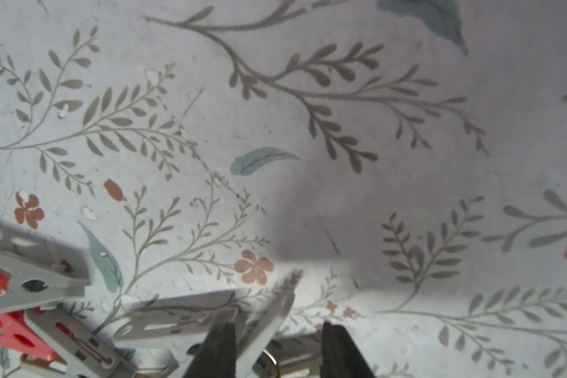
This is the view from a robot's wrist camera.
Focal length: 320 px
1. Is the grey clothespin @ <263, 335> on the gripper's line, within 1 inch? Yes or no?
yes
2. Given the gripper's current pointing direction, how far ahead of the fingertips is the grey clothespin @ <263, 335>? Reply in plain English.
Looking down the gripper's axis, the fingertips are behind the grey clothespin @ <263, 335> by 0.5 inches.
